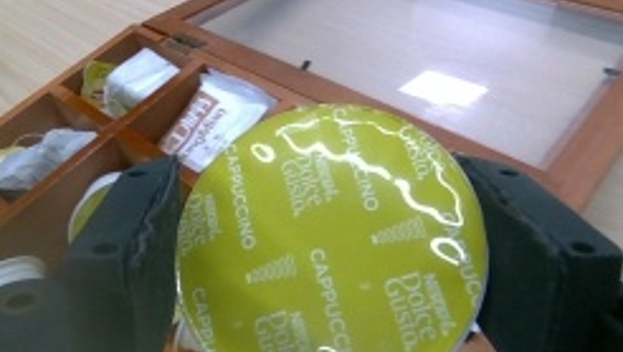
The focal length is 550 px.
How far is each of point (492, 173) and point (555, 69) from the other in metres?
0.244

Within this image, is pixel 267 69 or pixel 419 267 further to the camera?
pixel 267 69

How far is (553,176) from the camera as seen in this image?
223mm

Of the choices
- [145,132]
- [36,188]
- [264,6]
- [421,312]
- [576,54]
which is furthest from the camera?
[264,6]

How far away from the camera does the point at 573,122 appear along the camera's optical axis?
10.45 inches

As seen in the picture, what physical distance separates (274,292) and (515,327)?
0.035 meters

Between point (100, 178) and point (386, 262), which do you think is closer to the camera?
point (386, 262)

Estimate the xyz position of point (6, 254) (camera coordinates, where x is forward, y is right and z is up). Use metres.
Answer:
(0.243, -0.141, -0.036)

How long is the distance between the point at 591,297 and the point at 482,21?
0.311 meters

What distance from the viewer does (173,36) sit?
31.8cm

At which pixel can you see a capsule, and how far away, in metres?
(333, 257), 0.085 metres

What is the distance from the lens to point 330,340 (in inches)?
3.25

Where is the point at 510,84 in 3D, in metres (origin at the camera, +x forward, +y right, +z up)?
(0.308, 0.107, 0.050)

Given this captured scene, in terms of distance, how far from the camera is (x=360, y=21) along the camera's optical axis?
375 mm

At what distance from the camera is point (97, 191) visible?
24.0 centimetres

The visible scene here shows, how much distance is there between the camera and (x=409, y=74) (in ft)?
1.104

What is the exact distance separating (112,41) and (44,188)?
4.44 inches

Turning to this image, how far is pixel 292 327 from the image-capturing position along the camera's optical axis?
8.3 centimetres
